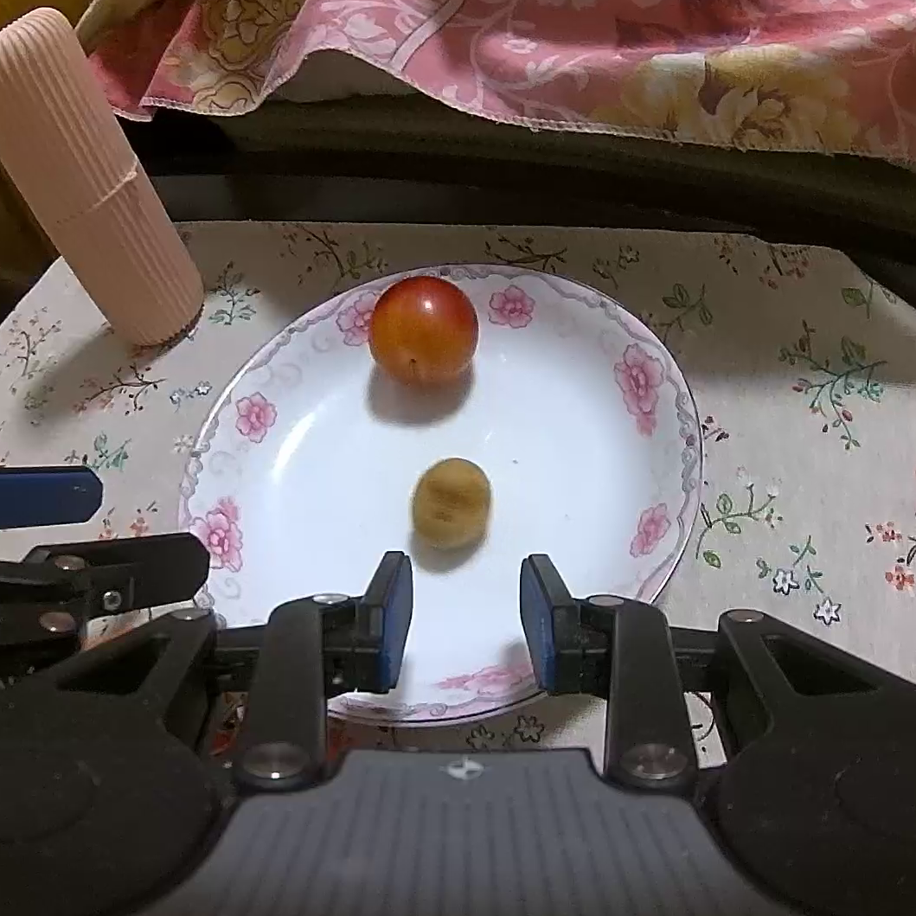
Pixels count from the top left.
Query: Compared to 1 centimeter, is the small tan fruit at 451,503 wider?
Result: Yes
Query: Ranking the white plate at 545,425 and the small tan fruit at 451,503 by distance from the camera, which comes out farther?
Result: Farther: the white plate
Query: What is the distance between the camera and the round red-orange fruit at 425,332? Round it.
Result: The depth is 23 centimeters.
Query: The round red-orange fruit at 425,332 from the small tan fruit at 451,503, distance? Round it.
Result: Somewhere around 6 centimeters.
